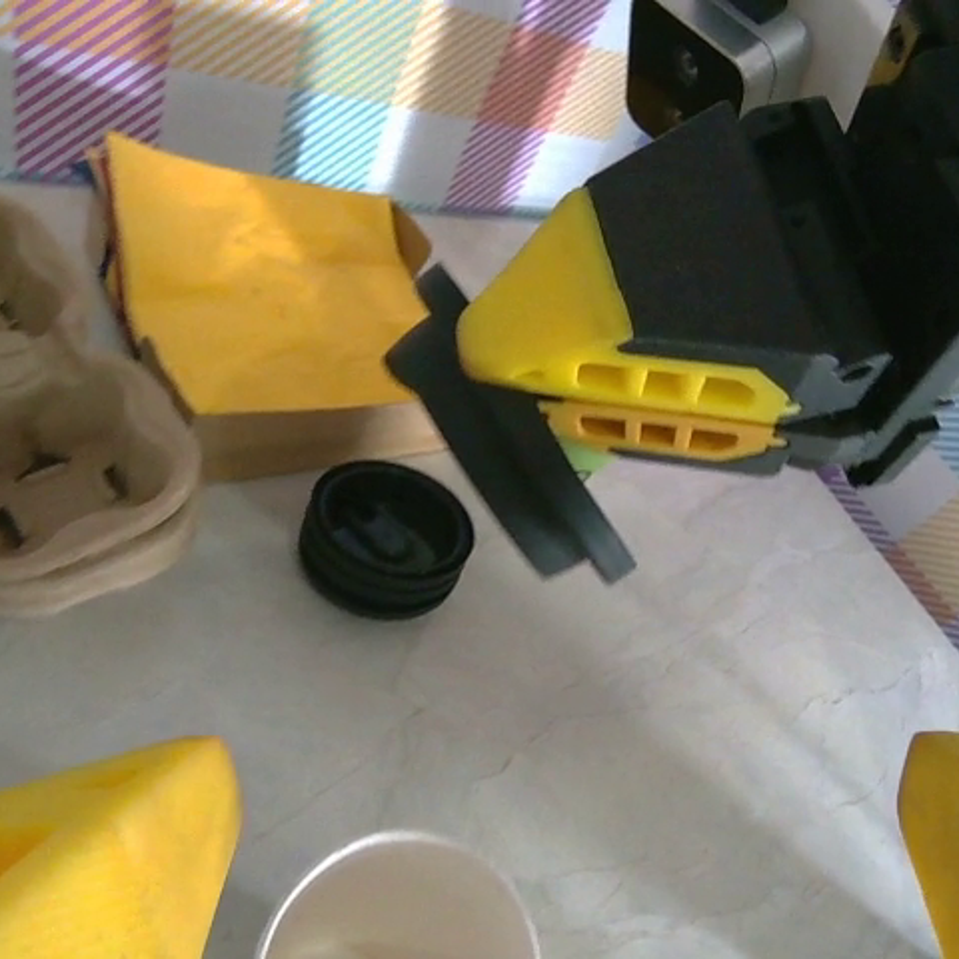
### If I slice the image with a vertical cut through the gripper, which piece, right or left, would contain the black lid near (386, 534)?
left

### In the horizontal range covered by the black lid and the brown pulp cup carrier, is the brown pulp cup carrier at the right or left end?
left

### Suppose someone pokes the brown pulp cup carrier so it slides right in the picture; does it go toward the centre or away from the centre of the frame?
toward the centre

